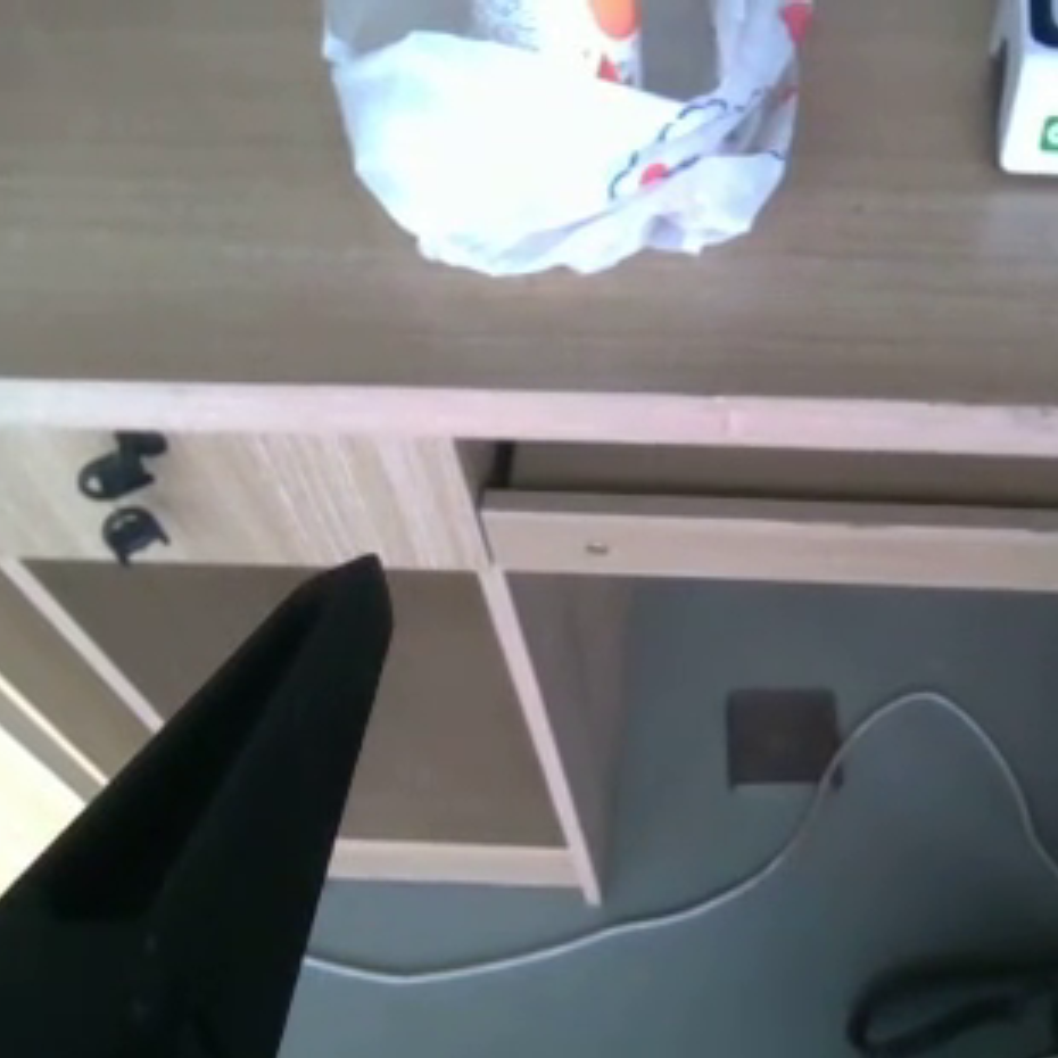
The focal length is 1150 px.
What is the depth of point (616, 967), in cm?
107.3
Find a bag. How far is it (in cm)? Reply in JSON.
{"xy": [537, 124], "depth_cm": 45.9}
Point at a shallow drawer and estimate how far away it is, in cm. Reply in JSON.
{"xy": [984, 540], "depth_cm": 56.5}
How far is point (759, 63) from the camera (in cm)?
50.0
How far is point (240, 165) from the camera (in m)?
0.56
